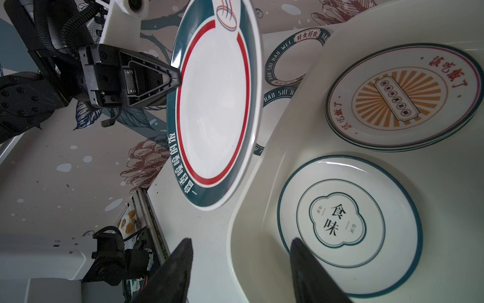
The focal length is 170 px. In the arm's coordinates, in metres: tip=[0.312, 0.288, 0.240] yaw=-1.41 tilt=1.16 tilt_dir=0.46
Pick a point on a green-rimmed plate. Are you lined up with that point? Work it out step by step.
Green-rimmed plate: at (215, 105)
Where the gripper would land if lowered vertically: (328, 265)
Offset right in the image ≈ -0.024 m
Offset up in the image ≈ 0.112 m
Image right, in the arm's axes = (cos(yaw), sin(yaw)) = (cos(-1.41), sin(-1.41)) = (0.160, -0.987)
Image up, in the arm's axes = (-sin(yaw), cos(yaw)) = (0.987, 0.160)
Move = offset right × image right + offset up × image up = -0.024 × (0.160, -0.987) + 0.112 × (0.987, 0.160) = (0.107, 0.042) m
New position = tip + move = (0.312, 0.288) + (0.107, 0.042) = (0.419, 0.330) m
Distance to move = √(0.107² + 0.042²) = 0.115 m
Lined up (within 0.02 m)? 0.115 ≥ 0.02, so no
